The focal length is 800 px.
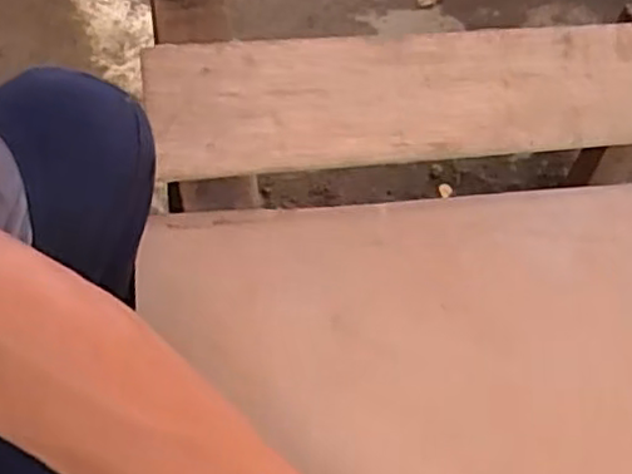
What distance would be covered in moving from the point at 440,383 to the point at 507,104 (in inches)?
8.86

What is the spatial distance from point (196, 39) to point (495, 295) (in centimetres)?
29.7

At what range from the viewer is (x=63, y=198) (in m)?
0.481

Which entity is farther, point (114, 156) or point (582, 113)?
point (582, 113)

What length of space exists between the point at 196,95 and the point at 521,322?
0.292 meters

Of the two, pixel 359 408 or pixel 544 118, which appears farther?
pixel 544 118

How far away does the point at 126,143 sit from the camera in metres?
0.490

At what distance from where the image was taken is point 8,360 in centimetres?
34.1

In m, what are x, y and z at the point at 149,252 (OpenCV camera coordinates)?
(-0.120, 0.010, 0.585)

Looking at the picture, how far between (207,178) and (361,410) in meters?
0.199

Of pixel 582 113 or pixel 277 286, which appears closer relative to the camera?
pixel 277 286

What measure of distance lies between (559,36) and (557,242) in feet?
0.549

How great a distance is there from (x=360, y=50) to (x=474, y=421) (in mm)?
282

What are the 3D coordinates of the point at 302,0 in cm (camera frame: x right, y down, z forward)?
(-2.3, -40.3, 132.8)

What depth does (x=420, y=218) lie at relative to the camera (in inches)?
24.67

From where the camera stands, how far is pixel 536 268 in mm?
626

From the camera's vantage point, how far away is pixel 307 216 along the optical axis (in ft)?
2.023

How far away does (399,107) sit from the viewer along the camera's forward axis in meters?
0.620

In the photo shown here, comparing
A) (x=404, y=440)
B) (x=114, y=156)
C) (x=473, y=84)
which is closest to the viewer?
(x=114, y=156)

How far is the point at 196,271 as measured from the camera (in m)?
0.585

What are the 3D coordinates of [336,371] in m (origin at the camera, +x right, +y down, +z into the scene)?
(0.014, 0.090, 0.564)

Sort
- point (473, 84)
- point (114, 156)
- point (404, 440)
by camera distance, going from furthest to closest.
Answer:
point (473, 84), point (404, 440), point (114, 156)

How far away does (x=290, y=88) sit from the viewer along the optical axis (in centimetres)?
60.6
